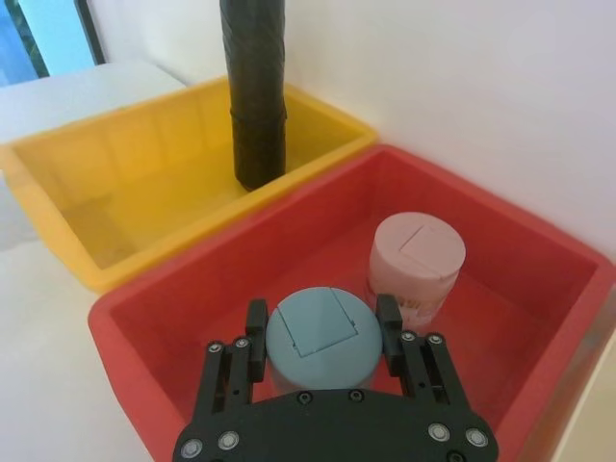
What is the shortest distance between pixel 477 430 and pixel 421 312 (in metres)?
0.11

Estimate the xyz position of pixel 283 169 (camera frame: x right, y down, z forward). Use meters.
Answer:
(-0.024, -0.055, 0.343)

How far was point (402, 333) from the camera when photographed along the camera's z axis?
0.506 ft

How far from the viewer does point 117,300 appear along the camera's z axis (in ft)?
0.61

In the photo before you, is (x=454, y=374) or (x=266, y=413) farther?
(x=454, y=374)

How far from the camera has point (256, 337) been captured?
0.16m

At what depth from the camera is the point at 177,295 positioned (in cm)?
21.3

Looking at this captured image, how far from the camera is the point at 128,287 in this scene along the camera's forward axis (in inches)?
7.59

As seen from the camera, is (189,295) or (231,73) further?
(231,73)

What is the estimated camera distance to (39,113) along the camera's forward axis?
0.44 m

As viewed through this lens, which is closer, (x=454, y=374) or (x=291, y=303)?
(x=454, y=374)

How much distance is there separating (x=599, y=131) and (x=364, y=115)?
0.17m

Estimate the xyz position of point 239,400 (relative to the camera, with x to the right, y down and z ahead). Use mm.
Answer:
(-23, 56, 125)

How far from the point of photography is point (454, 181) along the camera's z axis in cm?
27.2

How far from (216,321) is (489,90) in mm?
233

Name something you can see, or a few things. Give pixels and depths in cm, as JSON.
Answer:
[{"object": "red bin", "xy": [143, 328], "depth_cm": 20.6}, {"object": "pale pink canister", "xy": [415, 260], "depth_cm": 19.8}, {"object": "blue-grey canister", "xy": [323, 338], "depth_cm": 15.9}]

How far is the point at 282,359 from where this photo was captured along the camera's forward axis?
15.3cm

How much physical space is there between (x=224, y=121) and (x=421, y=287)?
277mm
